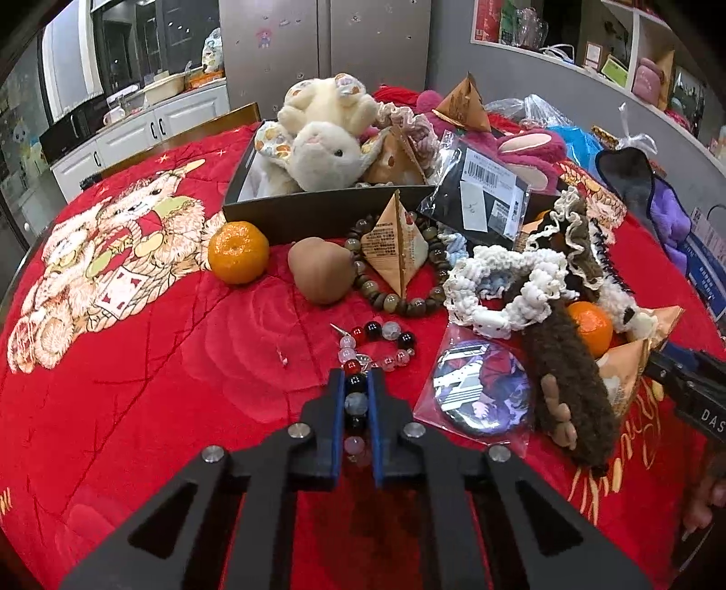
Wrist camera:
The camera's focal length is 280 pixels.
<question>Point to a black box.</question>
<answer>(318, 207)</answer>
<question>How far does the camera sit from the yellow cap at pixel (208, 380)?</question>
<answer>No yellow cap visible</answer>
<question>Relative to the camera, is the spot at (537, 316) nearer than the spot at (226, 342)?</question>
<answer>Yes</answer>
<question>How far into the scene is the red quilt at pixel (136, 363), counting from the camera?</question>
<answer>5.1 inches</answer>
